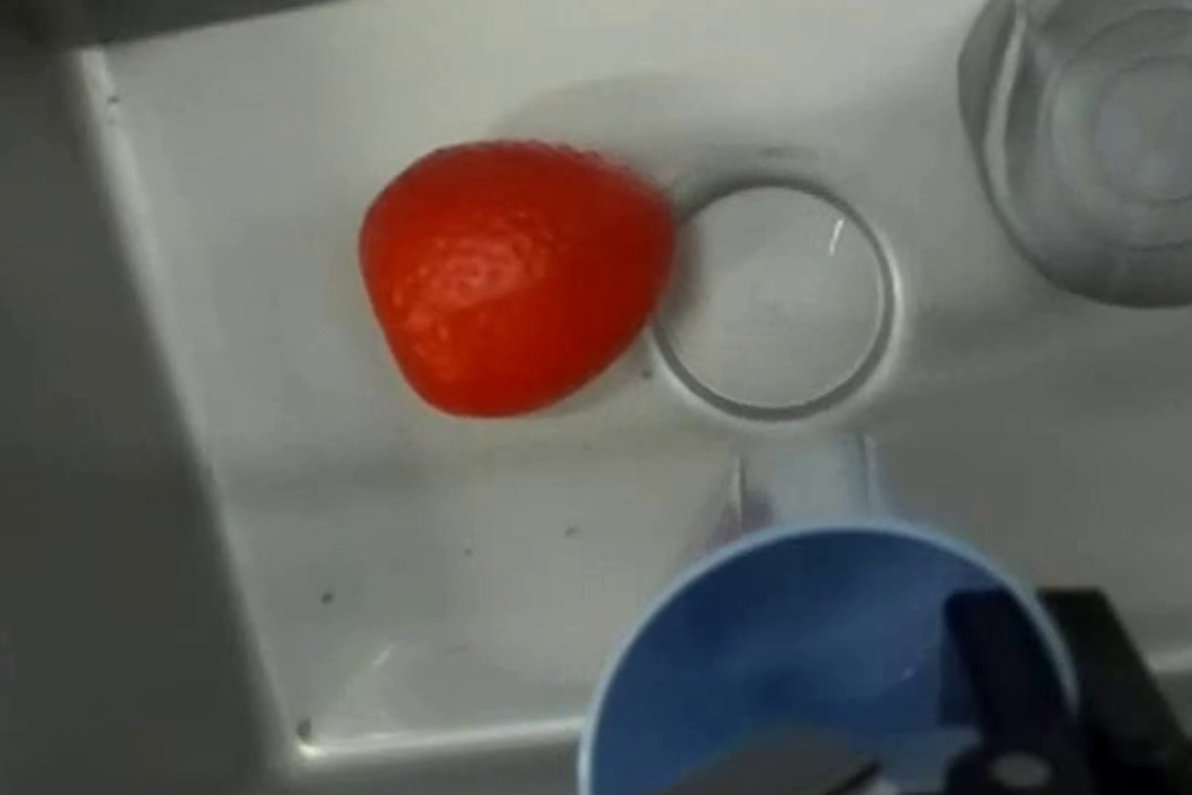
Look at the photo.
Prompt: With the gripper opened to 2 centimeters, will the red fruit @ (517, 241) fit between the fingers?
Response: no

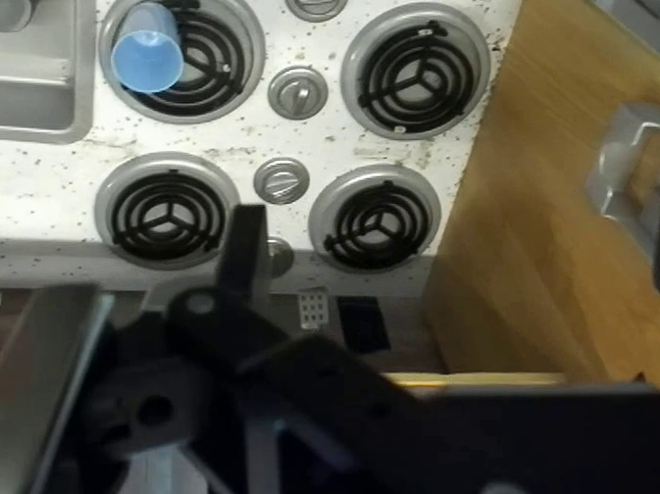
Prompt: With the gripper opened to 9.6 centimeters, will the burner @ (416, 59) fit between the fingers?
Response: no

